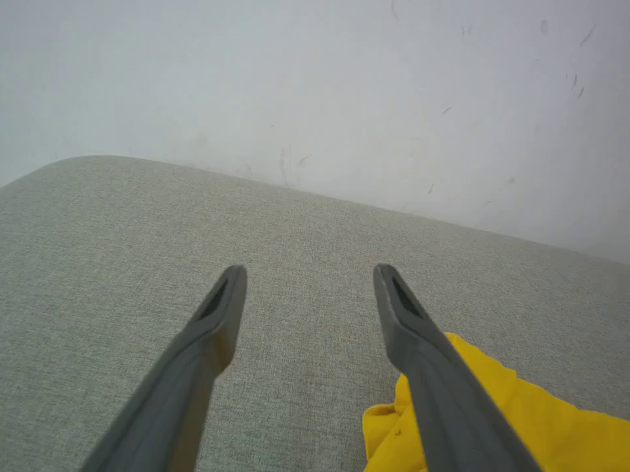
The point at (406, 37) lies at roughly 44.5 cm from the camera.
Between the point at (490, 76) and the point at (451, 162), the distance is 13.9 cm.
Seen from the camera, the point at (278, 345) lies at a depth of 22.8 cm.
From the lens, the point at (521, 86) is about 46.2 cm away.
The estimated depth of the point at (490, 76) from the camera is 46.0 cm.
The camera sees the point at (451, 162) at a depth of 54.0 cm.
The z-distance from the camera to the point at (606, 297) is 34.4 cm.
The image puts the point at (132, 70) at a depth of 51.4 cm.
